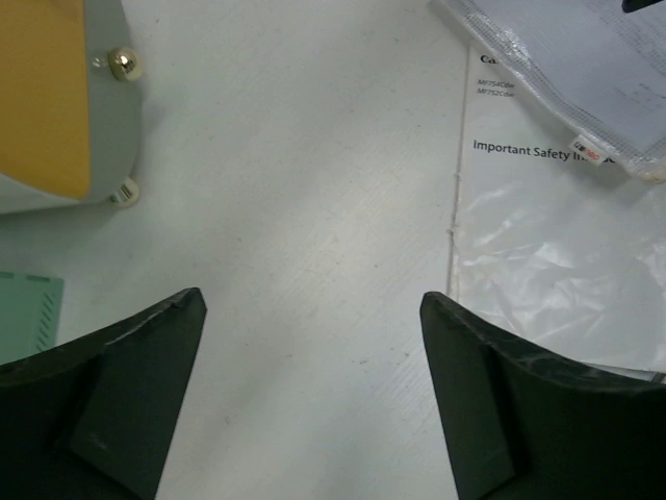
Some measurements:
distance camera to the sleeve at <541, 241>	32 centimetres
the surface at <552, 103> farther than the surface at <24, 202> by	11 centimetres
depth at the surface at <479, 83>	34 centimetres
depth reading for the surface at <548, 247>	32 centimetres
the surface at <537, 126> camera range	33 centimetres
